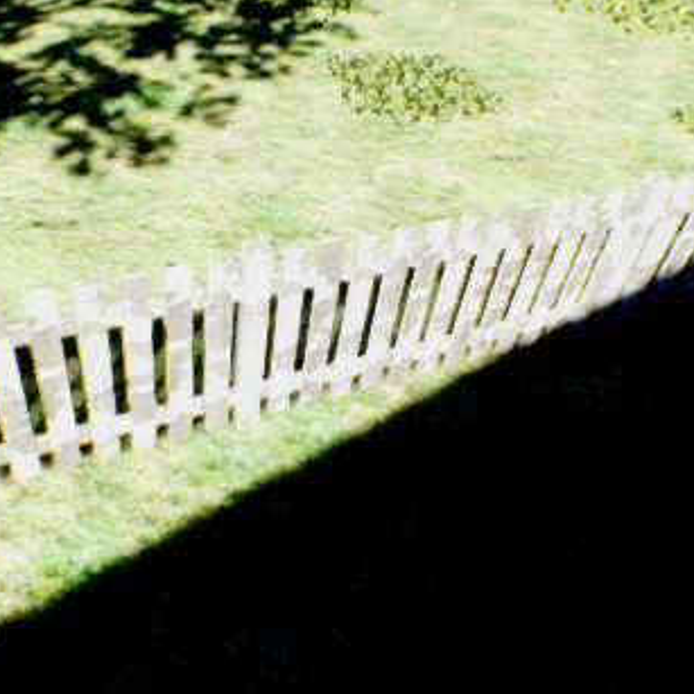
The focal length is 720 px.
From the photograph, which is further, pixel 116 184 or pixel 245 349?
pixel 116 184

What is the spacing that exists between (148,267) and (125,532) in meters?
1.94

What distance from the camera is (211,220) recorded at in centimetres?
543

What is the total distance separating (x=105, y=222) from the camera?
525 cm

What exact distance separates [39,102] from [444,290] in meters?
4.38

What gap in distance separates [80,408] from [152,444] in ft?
1.72

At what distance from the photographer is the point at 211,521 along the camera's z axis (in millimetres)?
3852

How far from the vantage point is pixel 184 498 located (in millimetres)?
3909

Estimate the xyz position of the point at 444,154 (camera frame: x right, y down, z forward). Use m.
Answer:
(0.89, -1.79, 6.50)

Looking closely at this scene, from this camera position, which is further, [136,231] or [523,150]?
[523,150]

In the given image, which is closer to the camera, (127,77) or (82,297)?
(82,297)

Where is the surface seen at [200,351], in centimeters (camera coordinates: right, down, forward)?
(-93, 1, 457)

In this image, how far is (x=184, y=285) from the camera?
3242 mm

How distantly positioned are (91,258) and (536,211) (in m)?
3.03

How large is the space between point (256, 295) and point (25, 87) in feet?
14.5

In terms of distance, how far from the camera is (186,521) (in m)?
3.83

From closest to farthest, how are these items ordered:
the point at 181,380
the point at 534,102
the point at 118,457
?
the point at 181,380 → the point at 118,457 → the point at 534,102

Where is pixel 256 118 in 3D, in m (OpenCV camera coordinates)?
(-0.85, -2.15, 6.51)

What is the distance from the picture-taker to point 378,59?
25.2 feet

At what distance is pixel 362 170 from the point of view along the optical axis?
6.16 meters

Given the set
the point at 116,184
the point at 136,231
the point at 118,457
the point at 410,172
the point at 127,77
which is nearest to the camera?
the point at 118,457

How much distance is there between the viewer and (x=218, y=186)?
5.73m

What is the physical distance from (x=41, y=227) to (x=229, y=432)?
2.25 meters
